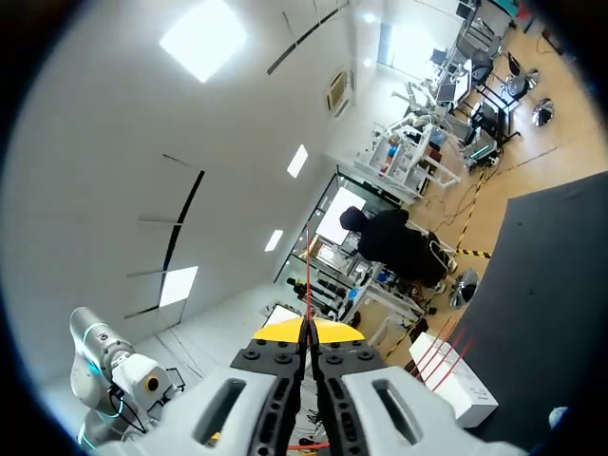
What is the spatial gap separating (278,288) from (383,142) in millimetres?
5200

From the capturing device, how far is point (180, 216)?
1742 mm

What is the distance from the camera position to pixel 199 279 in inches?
104.42

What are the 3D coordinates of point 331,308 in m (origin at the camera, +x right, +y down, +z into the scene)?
(0.461, 1.577, 3.948)

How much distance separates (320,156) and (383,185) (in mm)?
1744

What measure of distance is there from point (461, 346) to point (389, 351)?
195.1cm

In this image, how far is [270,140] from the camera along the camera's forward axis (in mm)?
2506

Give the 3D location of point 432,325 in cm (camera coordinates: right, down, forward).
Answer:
(115.3, 86.5, 145.8)

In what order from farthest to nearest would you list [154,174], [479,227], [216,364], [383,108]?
[383,108], [216,364], [479,227], [154,174]

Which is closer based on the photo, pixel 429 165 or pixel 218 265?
pixel 218 265

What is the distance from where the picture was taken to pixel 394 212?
151.2cm

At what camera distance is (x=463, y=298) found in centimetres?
122.0

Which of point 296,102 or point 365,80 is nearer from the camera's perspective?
point 296,102

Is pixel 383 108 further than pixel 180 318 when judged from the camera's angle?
Yes

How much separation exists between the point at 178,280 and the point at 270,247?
292.3 centimetres

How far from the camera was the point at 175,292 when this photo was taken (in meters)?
2.147

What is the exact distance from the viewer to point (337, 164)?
5.396 meters

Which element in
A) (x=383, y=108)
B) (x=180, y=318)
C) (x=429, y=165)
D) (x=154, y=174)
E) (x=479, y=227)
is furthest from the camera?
(x=383, y=108)

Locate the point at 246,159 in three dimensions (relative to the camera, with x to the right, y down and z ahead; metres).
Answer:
(-0.776, -0.913, 2.296)

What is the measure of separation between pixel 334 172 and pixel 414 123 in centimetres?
398.3

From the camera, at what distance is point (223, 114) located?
1532 millimetres

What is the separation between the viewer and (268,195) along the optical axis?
3.421m

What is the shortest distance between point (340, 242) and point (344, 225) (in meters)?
0.731
